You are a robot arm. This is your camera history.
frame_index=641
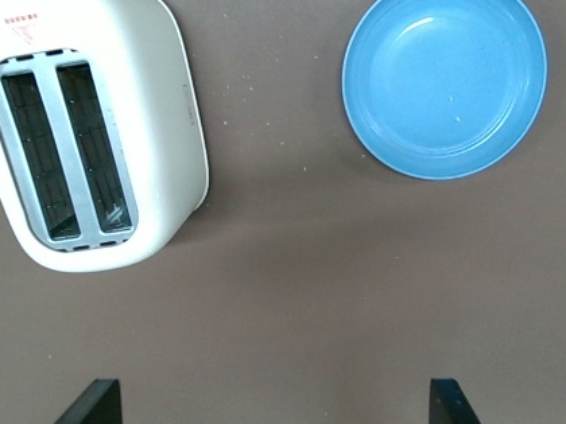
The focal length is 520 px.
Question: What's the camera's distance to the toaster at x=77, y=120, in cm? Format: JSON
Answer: {"answer_cm": 40.2}

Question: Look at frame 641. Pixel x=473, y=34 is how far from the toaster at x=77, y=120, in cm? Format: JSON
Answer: {"answer_cm": 37.0}

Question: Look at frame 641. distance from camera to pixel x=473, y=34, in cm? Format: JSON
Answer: {"answer_cm": 49.5}

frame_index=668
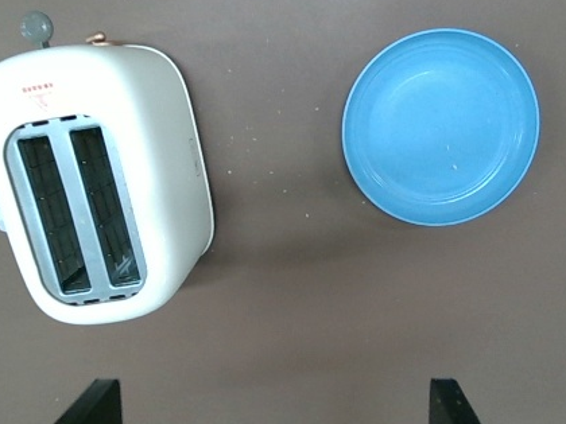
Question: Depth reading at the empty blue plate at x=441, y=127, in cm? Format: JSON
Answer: {"answer_cm": 53.1}

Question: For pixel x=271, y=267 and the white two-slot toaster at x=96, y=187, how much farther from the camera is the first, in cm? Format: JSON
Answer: {"answer_cm": 15.2}

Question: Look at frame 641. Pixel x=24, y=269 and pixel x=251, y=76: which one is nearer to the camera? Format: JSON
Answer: {"answer": "pixel x=251, y=76"}

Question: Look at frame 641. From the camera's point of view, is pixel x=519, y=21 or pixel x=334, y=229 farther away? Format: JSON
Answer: {"answer": "pixel x=334, y=229"}

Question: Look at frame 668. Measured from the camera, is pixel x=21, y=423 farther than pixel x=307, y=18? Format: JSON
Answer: {"answer": true}

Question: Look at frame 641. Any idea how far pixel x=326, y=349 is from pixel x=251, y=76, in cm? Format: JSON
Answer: {"answer_cm": 32.5}

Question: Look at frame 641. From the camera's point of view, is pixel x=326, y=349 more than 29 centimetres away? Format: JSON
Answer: {"answer": true}

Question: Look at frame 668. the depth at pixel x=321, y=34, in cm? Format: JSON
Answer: {"answer_cm": 51.7}

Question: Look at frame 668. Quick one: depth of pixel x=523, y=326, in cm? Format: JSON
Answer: {"answer_cm": 59.2}

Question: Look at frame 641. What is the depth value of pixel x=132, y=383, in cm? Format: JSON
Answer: {"answer_cm": 64.9}

